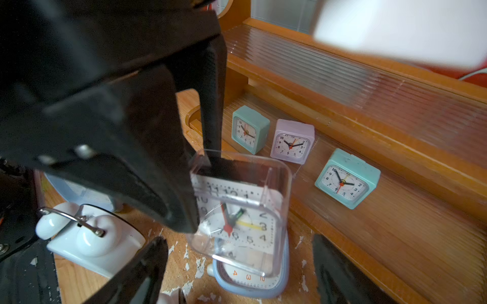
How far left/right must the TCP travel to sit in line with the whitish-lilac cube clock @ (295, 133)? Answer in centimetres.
It comes to 8.6 cm to the right.

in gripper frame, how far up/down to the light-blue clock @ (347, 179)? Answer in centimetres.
Move 5.2 cm down.

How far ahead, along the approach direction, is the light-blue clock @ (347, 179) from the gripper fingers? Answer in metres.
0.128 m.

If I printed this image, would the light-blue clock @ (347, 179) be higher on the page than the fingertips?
Yes.

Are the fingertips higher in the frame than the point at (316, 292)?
Yes.

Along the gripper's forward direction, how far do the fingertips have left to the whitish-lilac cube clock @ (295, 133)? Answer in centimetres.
18.5 cm from the fingertips.

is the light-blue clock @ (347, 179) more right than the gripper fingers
yes

